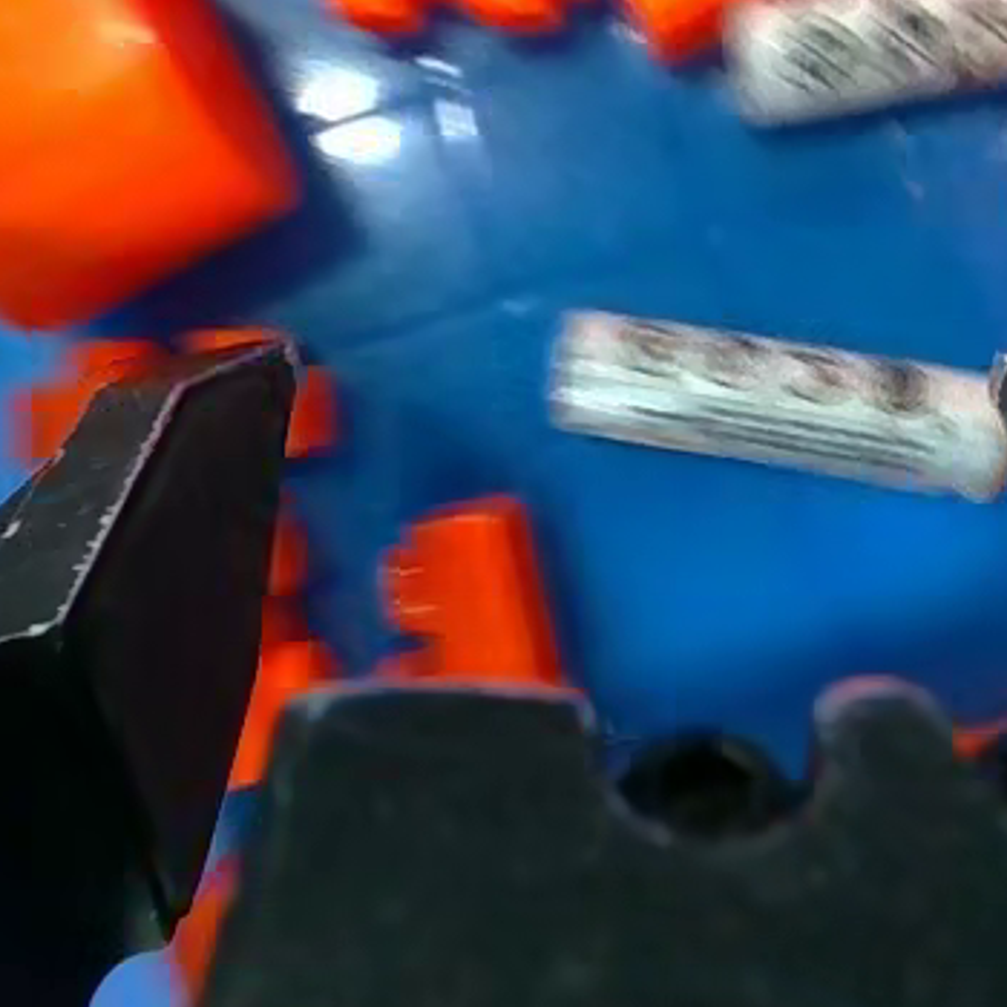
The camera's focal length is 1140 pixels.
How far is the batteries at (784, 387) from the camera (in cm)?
12.2
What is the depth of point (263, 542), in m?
0.09
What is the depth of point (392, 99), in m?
0.13
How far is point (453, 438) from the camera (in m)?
0.13
